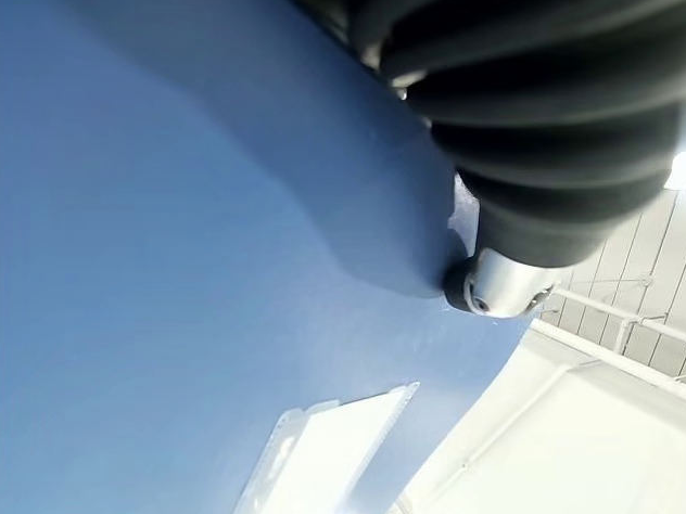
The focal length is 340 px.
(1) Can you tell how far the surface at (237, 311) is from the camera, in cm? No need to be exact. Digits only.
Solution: 7
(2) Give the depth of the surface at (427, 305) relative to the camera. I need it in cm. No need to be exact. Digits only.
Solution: 12
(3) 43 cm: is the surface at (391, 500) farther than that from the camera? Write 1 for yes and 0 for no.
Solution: 0
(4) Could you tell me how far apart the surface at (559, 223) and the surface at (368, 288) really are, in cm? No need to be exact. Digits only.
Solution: 5
